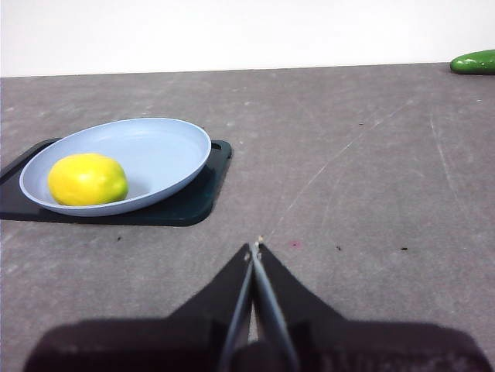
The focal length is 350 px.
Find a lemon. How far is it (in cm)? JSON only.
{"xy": [87, 178], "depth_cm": 30.9}
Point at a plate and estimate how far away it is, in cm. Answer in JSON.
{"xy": [166, 151], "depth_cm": 43.1}
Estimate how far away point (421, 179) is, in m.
0.37
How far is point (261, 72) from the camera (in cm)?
73.3
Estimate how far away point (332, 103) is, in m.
0.57
